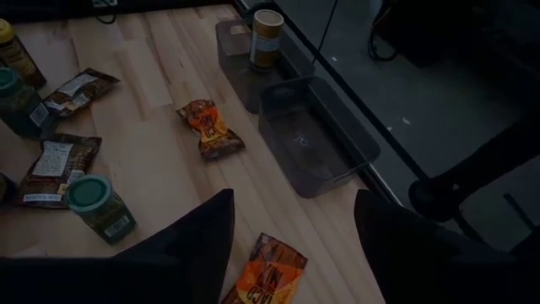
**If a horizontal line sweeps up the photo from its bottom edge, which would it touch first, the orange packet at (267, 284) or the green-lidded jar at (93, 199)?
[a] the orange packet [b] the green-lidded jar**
[a] the orange packet

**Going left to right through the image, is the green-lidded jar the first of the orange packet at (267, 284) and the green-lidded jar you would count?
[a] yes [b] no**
[a] yes

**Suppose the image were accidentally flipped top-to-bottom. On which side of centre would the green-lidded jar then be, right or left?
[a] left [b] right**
[a] left

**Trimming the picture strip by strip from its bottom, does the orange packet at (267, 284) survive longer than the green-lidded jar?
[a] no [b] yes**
[a] no

